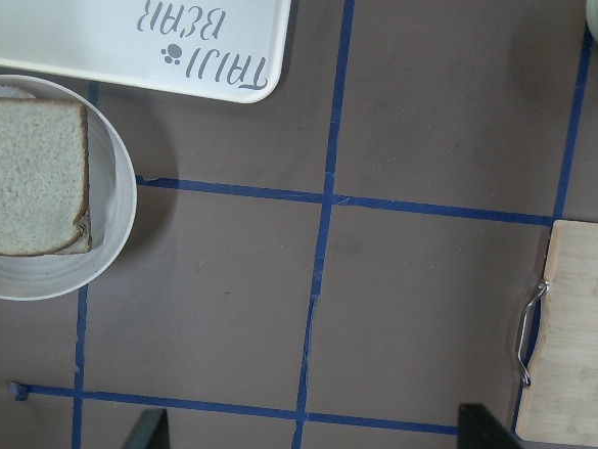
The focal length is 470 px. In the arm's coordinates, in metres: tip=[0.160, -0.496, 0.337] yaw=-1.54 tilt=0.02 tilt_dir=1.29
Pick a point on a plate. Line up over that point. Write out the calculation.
Plate: at (44, 276)
Spot straight below the gripper: (292, 272)
Offset right in the picture ~ -0.255 m
Offset up in the picture ~ 0.003 m
Picture right, in the arm's axes = (cos(yaw), sin(yaw)) = (cos(-1.54), sin(-1.54)) = (0.031, -1.000)
Picture up, in the arm's axes = (-sin(yaw), cos(yaw)) = (1.000, 0.031)
Move = offset right * picture right + offset up * picture up = -0.255 * (0.031, -1.000) + 0.003 * (1.000, 0.031) = (-0.005, 0.255) m
New position = tip + move = (0.160, -0.496) + (-0.005, 0.255) = (0.155, -0.241) m
Distance to move = sqrt((-0.005)**2 + 0.255**2) = 0.255 m
Already lined up (within 0.02 m)? 0.255 >= 0.02, so no
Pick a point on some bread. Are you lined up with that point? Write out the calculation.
Bread: at (19, 152)
Spot straight below the gripper: (292, 272)
Offset right in the picture ~ -0.247 m
Offset up in the picture ~ 0.123 m
Picture right, in the arm's axes = (cos(yaw), sin(yaw)) = (cos(-1.54), sin(-1.54)) = (0.031, -1.000)
Picture up, in the arm's axes = (-sin(yaw), cos(yaw)) = (1.000, 0.031)
Move = offset right * picture right + offset up * picture up = -0.247 * (0.031, -1.000) + 0.123 * (1.000, 0.031) = (0.115, 0.251) m
New position = tip + move = (0.160, -0.496) + (0.115, 0.251) = (0.275, -0.245) m
Distance to move = sqrt(0.115**2 + 0.251**2) = 0.276 m
Lined up (within 0.02 m)? 0.276 >= 0.02, so no
